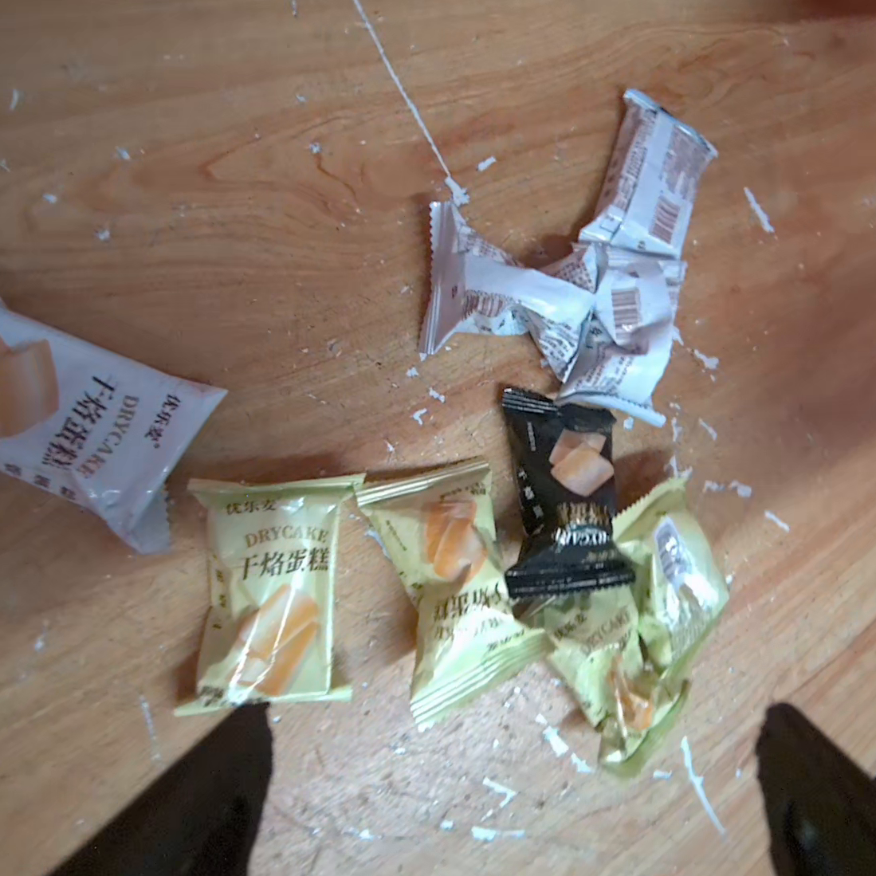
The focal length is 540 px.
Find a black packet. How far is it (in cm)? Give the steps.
Location: (567, 477)
Edges: (548, 399), (571, 592)
Size in pixels = sqrt((571 - 548)^2 + (592 - 399)^2) = 194 px
Real size: about 7.6 cm
Distance from the camera = focal length * real size / size in pixels = 540 * 7.6 / 194 = 21.2 cm
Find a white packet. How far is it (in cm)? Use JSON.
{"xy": [3, 391], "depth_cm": 15.5}
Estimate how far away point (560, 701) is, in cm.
23.1
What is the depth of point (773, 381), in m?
0.288
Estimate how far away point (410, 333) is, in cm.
21.7
